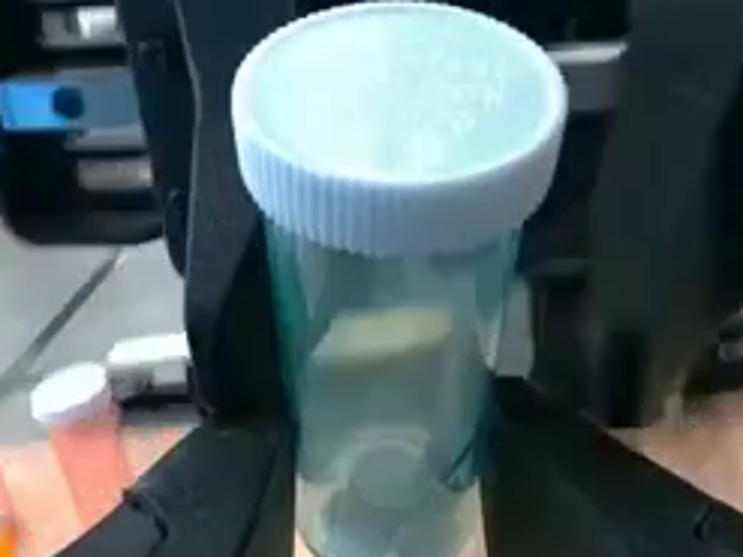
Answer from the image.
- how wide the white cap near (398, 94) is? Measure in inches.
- ~1 in
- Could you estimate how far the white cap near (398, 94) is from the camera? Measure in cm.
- ~8 cm
